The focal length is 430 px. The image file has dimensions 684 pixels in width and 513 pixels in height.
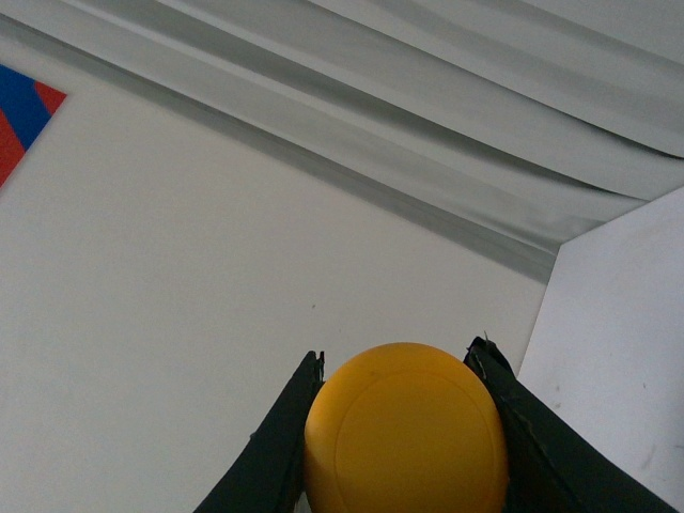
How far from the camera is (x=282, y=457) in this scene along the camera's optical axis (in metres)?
0.068

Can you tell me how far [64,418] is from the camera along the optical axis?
758 mm

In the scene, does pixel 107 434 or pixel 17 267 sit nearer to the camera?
pixel 107 434

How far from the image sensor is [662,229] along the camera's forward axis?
58.6 cm

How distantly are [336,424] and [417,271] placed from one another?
0.788 metres

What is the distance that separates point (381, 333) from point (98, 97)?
0.759 metres

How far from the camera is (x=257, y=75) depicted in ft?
2.198

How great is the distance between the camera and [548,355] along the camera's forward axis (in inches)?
29.08

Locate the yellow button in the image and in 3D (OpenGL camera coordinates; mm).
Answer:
(406, 432), at (11, -29, -71)

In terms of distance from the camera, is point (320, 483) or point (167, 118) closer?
point (320, 483)

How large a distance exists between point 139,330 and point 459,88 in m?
0.686

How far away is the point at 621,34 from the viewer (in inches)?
15.23

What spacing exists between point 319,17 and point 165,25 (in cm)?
28.7

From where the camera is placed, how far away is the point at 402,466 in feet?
0.228

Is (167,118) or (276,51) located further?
(167,118)

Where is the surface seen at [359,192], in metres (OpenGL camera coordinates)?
(0.034, 0.140, -0.867)

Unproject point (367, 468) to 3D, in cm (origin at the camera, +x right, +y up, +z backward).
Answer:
(0.4, -3.4, -6.9)

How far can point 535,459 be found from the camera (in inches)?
2.72
